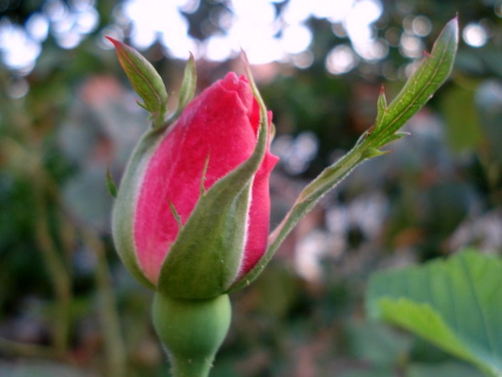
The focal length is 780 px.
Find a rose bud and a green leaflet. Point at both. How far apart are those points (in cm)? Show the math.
Rose bud: pixel (199, 195), depth ≈ 8.9 cm
Green leaflet: pixel (370, 138), depth ≈ 8.8 cm
Offset in the image plane ≈ 2.0 cm
Depth offset = 8.9 - 8.8 = 0.1 cm
Straight-line distance = √(offset in the image plane² + depth offset²) = √(2.0² + 0.1²) = 2.0 cm
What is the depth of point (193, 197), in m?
0.089
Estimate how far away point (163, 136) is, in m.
0.092
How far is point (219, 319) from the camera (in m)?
0.093
